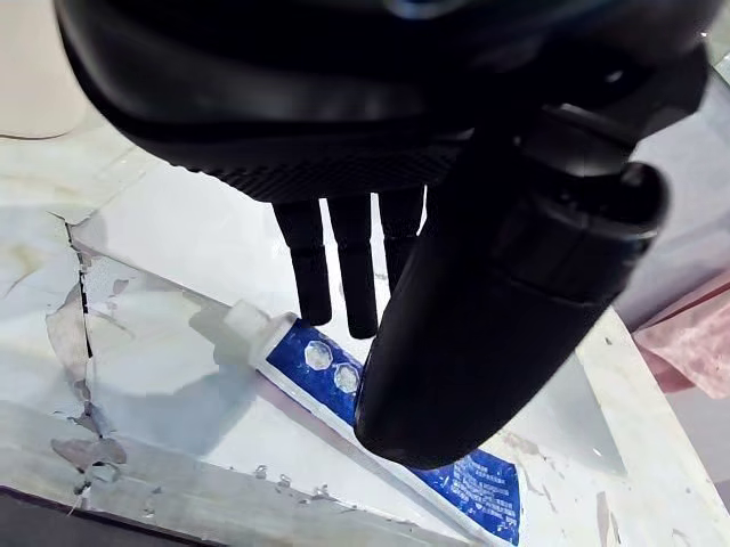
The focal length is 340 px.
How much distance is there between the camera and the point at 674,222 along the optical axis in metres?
0.541

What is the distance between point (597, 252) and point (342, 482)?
17.8cm

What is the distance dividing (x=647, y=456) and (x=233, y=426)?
1.430 ft

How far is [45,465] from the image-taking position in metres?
0.126

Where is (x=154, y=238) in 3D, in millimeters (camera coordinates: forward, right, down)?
(208, -136, -30)

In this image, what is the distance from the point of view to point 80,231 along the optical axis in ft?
0.606

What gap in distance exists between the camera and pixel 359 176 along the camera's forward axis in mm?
72

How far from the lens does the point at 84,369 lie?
0.148 m

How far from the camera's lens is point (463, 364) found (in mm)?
54

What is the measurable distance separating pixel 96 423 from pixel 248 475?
0.214 ft

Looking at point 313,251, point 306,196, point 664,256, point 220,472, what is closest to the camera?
point 306,196

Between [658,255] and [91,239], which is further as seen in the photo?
[658,255]

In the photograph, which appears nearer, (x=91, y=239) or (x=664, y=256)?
(x=91, y=239)

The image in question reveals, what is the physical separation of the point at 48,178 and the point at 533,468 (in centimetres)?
36.7

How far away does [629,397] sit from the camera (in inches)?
17.57

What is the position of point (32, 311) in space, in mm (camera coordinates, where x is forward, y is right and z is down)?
(151, -153, 10)

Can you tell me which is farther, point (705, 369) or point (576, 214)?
point (705, 369)

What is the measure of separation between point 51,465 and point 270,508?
8.5 cm

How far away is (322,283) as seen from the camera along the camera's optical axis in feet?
0.462

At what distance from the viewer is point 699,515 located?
0.362 metres

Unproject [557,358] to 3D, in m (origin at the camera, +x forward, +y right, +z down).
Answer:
(0.053, 0.027, 0.011)

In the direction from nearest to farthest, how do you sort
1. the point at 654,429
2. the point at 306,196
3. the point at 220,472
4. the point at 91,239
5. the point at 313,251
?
the point at 306,196 < the point at 313,251 < the point at 220,472 < the point at 91,239 < the point at 654,429

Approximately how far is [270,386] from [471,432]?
5.91 inches
